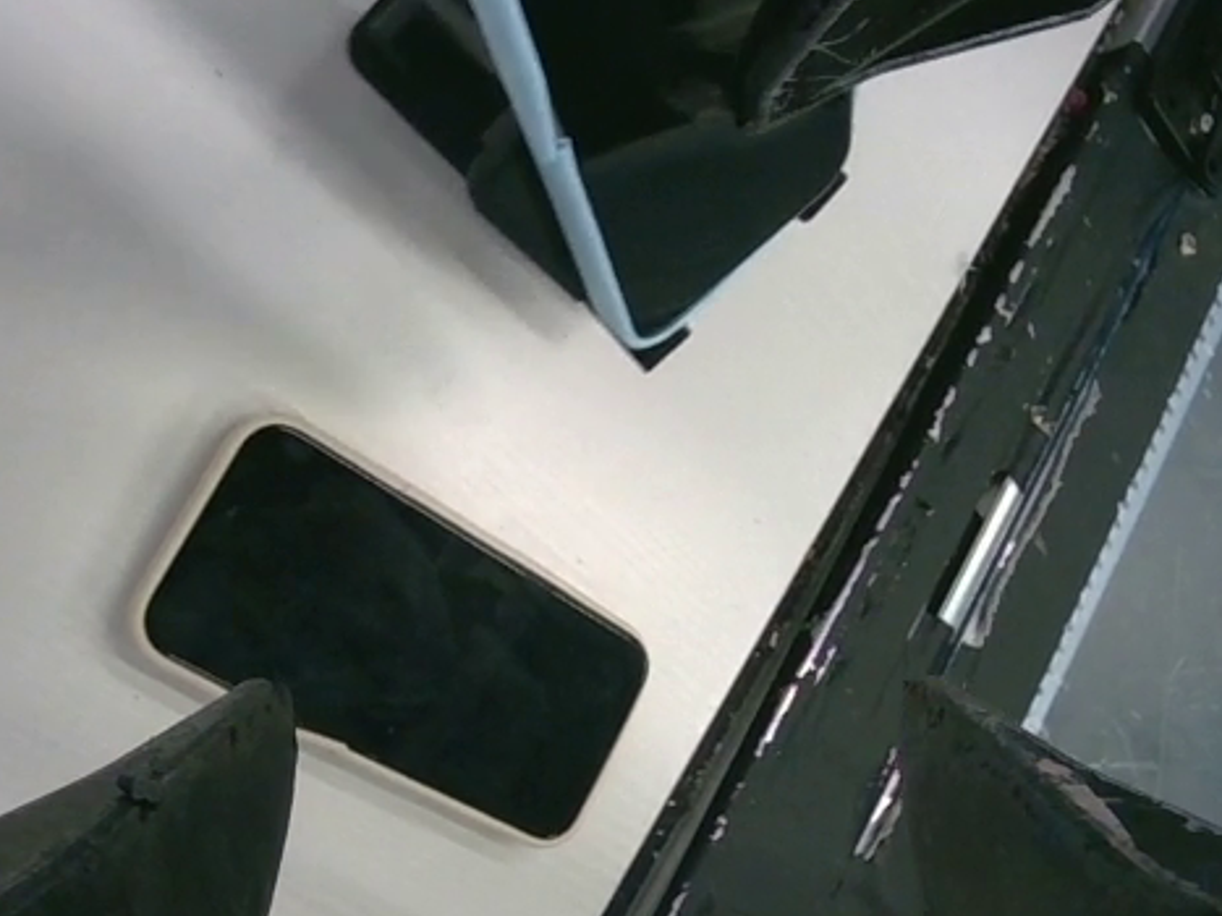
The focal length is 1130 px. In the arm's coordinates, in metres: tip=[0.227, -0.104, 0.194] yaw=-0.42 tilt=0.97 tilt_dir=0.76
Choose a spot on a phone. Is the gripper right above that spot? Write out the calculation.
Phone: at (331, 592)
Spot straight below the gripper: (284, 621)
Gap right in the picture ≈ 0.013 m
Gap up in the picture ≈ 0.007 m
Picture right, in the arm's axes = (cos(yaw), sin(yaw)) = (cos(-0.42), sin(-0.42)) = (0.913, -0.408)
Picture up, in the arm's axes = (-sin(yaw), cos(yaw)) = (0.408, 0.913)
Move = gap right × picture right + gap up × picture up = 0.013 × (0.913, -0.408) + 0.007 × (0.408, 0.913) = (0.015, 0.001) m
New position = tip + move = (0.227, -0.104) + (0.015, 0.001) = (0.242, -0.103) m
Length of the move = √(0.015² + 0.001²) = 0.015 m
Lined up (within 0.02 m)? 0.015 < 0.02, so yes
